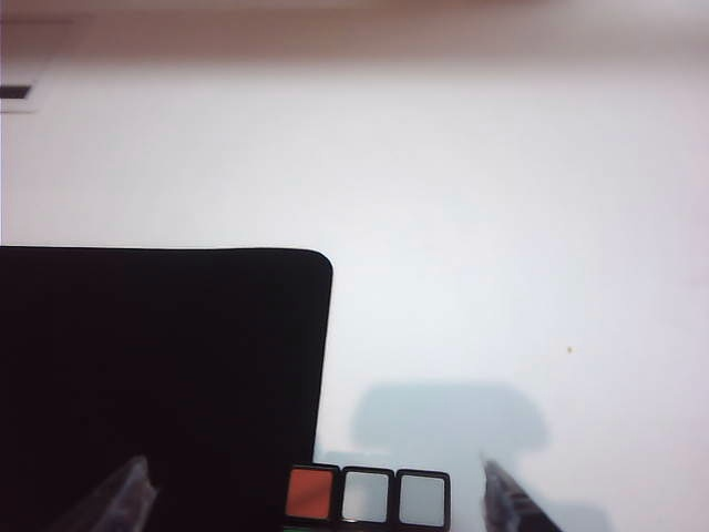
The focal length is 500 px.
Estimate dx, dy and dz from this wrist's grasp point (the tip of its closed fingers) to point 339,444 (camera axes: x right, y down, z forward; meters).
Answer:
(-0.001, 0.048, 0.143)

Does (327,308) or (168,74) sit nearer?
(327,308)

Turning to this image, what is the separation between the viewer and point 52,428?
0.250 meters

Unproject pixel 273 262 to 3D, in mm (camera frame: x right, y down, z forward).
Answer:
(-51, -1, 290)

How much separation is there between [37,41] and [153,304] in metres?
0.293

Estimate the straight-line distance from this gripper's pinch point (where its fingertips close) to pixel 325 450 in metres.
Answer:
0.151

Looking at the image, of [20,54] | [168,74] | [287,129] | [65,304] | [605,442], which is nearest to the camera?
[605,442]

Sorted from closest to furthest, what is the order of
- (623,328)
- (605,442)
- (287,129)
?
(605,442)
(623,328)
(287,129)

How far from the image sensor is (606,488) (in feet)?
0.730

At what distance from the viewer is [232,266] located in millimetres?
291

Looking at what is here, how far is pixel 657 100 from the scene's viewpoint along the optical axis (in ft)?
1.107

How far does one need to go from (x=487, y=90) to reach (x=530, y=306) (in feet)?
0.548

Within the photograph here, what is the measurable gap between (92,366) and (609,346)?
0.873 ft

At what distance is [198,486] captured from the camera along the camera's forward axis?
232 millimetres

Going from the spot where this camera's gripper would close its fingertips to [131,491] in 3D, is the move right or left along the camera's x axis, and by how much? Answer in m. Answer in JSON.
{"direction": "left", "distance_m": 0.032}

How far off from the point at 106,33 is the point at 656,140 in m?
0.423

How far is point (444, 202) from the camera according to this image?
12.07 inches

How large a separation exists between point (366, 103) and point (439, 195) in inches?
3.75

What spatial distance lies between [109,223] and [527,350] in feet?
0.848

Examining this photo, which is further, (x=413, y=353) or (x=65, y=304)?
(x=65, y=304)

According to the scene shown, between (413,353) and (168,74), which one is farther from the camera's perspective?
(168,74)

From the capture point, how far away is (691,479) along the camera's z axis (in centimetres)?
22.2

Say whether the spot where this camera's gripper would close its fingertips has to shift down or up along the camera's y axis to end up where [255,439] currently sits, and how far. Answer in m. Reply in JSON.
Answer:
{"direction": "down", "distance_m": 0.046}

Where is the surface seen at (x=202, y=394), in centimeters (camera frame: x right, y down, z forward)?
(-8.0, 6.5, 25.4)

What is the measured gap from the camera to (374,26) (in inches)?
15.66

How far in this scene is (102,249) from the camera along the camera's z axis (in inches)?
11.94

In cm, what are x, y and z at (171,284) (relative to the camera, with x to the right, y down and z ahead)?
(-10.8, 1.1, 28.8)
